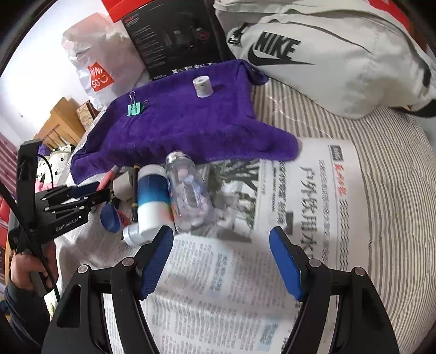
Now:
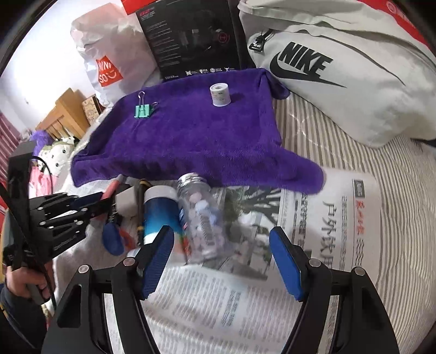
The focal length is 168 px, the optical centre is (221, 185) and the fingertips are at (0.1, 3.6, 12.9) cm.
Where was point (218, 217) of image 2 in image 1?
[203, 188]
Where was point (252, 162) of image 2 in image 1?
[228, 136]
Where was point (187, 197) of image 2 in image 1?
[174, 172]
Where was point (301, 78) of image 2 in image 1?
[275, 63]
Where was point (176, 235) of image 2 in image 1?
[165, 206]
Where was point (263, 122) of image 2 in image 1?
[239, 104]
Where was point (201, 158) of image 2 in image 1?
[186, 139]
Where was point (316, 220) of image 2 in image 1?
[295, 184]
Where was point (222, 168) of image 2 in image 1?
[204, 145]
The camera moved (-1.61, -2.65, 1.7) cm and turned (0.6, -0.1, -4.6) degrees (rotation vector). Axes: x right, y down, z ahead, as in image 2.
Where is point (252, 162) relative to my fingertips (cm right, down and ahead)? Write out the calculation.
Match in image 1: (228, 136)
Lens distortion: too large to triangulate
Estimated depth ≈ 14.8 cm
Right of the camera = (x − centre x) × depth ÷ focal length = (252 − 221) × 14.8 ÷ 168 = 2.7 cm
Down from the camera = (y − centre y) × depth ÷ focal length = (162 − 185) × 14.8 ÷ 168 = -2.0 cm
From the fingertips = (right, down, depth) − fingertips = (2.7, -2.0, 14.8) − (0.1, 3.6, 12.9) = (2.6, -5.6, 1.9) cm
Is that point where the fingertips would close? no
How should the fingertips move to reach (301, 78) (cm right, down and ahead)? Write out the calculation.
Match in image 1: (275, 63)
Lens distortion: too large to triangulate
Estimated depth ≈ 19.1 cm
Right of the camera ≈ 11.8 cm
Down from the camera ≈ -15.8 cm
From the fingertips = (right, down, depth) − fingertips = (11.8, -15.8, 19.1) − (0.1, 3.6, 12.9) = (11.7, -19.4, 6.2) cm
Is that point where the fingertips would close? no
